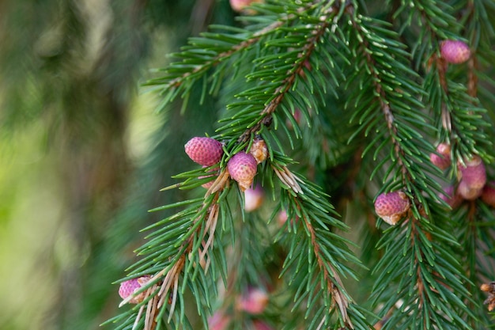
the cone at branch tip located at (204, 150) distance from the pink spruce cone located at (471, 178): 5 inches
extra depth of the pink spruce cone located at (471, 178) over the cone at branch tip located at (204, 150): 2 inches
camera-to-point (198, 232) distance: 12 inches
